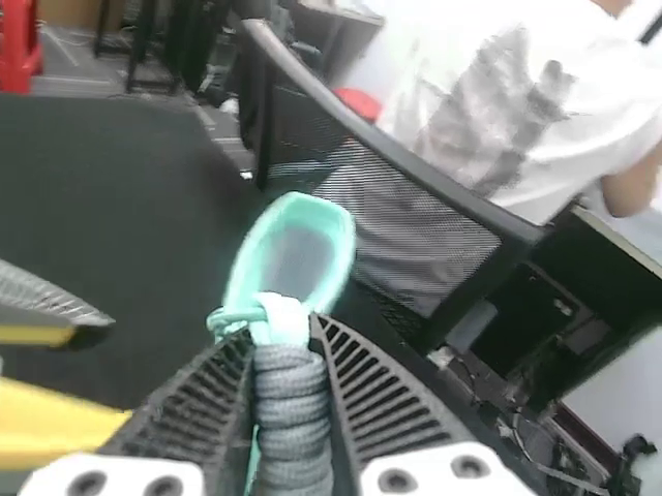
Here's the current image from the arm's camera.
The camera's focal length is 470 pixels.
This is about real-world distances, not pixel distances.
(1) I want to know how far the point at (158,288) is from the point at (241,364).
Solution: 382mm.
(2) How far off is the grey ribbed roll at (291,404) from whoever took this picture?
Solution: 107mm.
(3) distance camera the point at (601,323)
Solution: 1250mm.
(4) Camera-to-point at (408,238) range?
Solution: 654mm.
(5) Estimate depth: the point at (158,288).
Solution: 463mm.
